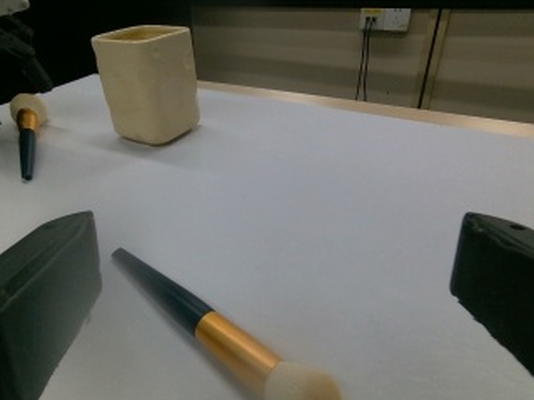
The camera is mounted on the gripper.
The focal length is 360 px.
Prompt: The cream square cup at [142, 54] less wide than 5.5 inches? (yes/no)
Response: yes

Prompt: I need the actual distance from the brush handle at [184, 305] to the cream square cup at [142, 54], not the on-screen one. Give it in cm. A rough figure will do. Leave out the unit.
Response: 25

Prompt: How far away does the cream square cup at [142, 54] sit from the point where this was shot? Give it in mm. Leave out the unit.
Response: 334

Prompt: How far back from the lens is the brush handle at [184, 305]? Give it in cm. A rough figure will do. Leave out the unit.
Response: 19

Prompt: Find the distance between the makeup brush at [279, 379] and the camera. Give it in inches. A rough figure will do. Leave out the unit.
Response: 6

